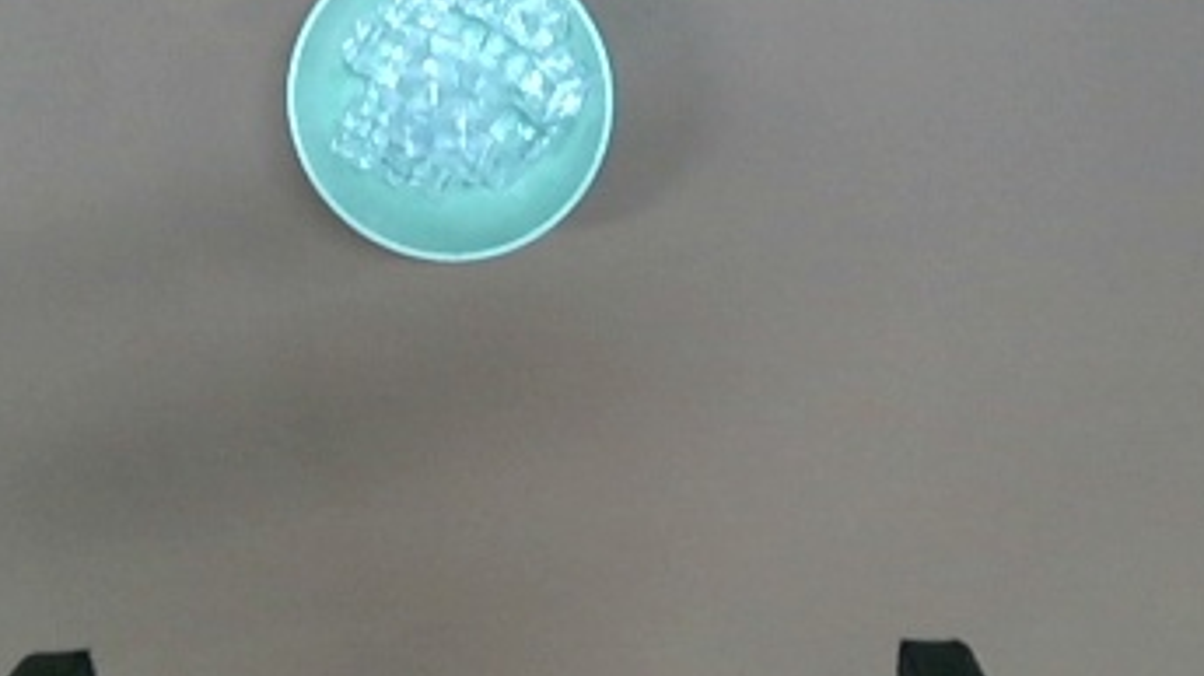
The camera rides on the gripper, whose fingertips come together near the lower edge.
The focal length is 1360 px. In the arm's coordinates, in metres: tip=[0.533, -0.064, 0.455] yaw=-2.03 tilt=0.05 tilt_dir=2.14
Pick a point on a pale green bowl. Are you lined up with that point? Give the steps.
Pale green bowl: pixel (453, 225)
Spot straight below the gripper: (578, 163)
Offset right in the picture ~ -0.055 m
Offset up in the picture ~ -0.027 m
Picture right, in the arm's axes = (cos(yaw), sin(yaw)) = (cos(-2.03), sin(-2.03)) = (-0.443, -0.896)
Picture up, in the arm's axes = (-sin(yaw), cos(yaw)) = (0.896, -0.443)
Move = offset right * picture right + offset up * picture up = -0.055 * (-0.443, -0.896) + (-0.027) * (0.896, -0.443) = (0.000, 0.061) m
Goal = tip + move = (0.533, -0.064) + (0.000, 0.061) = (0.533, -0.003) m
Length of the move = sqrt(0.000**2 + 0.061**2) = 0.061 m
Lined up (within 0.02 m)? 0.061 >= 0.02, so no
